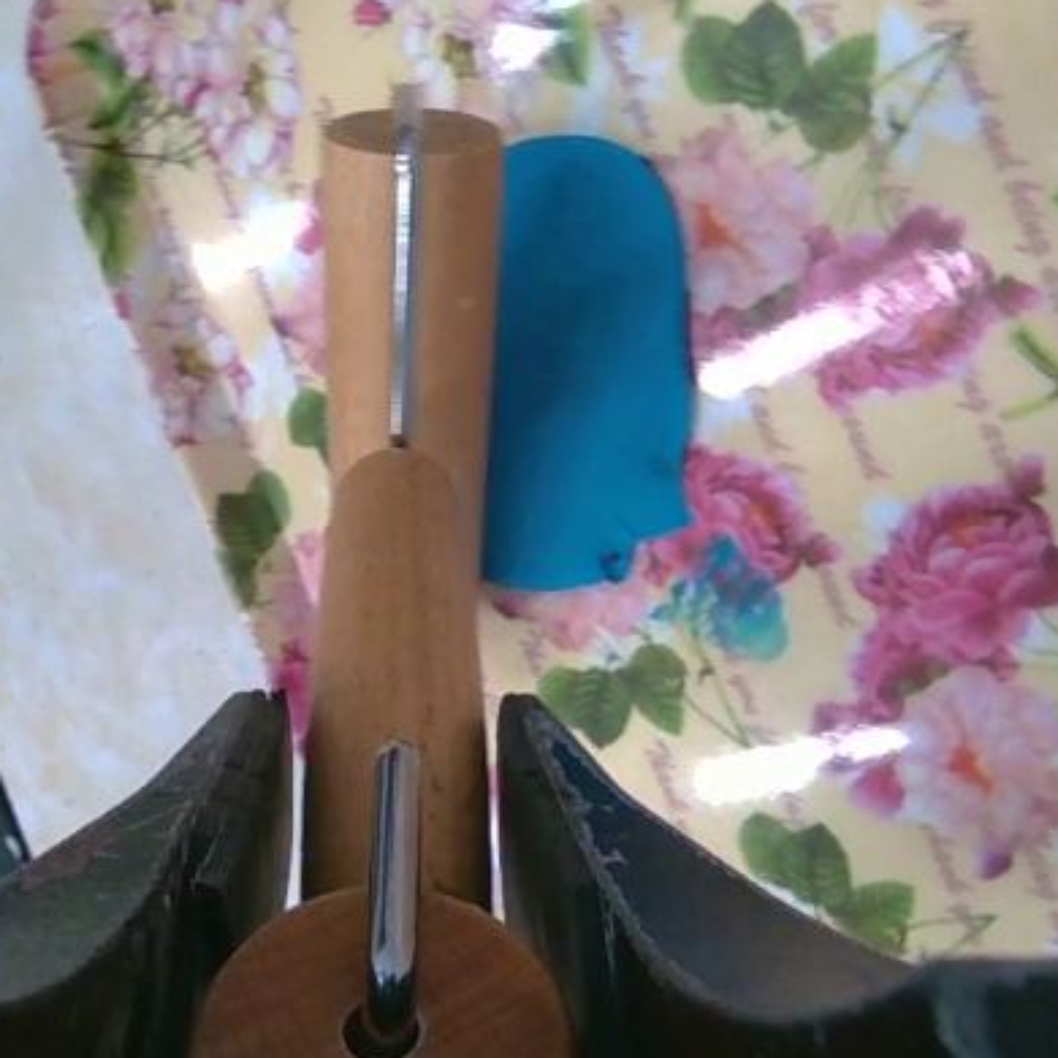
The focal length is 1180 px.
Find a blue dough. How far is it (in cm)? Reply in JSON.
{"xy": [595, 378], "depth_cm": 23.1}
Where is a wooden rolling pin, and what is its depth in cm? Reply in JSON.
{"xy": [378, 1037], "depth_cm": 8.0}
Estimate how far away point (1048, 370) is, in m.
0.189
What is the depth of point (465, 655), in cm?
14.6
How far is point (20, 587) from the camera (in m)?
0.368
